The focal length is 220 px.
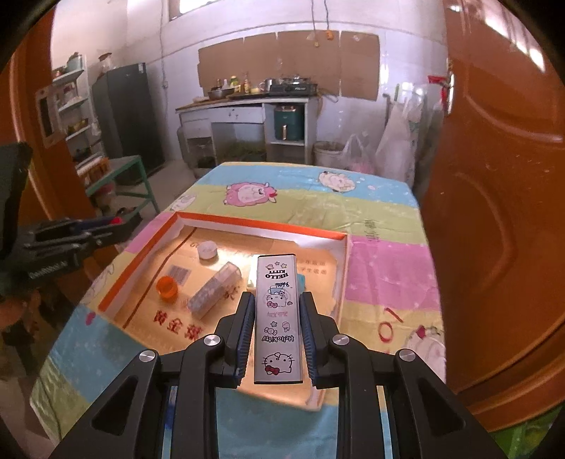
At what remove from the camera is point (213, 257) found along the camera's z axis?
1.025 ft

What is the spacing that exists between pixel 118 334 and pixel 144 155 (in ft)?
8.744

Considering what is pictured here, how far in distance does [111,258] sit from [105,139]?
2.405 metres

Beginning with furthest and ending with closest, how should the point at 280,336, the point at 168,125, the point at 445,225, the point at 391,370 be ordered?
the point at 168,125
the point at 445,225
the point at 280,336
the point at 391,370

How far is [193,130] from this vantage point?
1683 mm

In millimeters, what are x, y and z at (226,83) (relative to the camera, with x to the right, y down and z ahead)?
(-518, -1580, 1716)

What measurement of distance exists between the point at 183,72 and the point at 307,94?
163.2 centimetres

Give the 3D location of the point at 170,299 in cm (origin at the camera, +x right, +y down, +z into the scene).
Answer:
(-14.5, 7.8, 26.0)

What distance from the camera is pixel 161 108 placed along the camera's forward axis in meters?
2.076

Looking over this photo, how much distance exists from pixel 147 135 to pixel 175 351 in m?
2.770

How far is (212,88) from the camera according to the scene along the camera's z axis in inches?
68.48

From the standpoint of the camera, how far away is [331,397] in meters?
0.168

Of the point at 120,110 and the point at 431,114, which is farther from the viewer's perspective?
the point at 120,110

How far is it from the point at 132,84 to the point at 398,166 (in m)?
2.728

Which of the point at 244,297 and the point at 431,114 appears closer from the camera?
the point at 244,297

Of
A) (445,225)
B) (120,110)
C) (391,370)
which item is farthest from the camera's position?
(120,110)

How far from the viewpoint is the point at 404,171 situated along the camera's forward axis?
111.0cm

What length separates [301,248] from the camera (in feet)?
1.042

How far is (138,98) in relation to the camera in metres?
1.712

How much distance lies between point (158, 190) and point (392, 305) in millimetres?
2274

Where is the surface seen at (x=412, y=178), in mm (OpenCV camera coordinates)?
(856, -407, 1158)

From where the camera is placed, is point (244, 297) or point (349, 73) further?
point (349, 73)

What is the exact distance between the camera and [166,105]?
2.055m
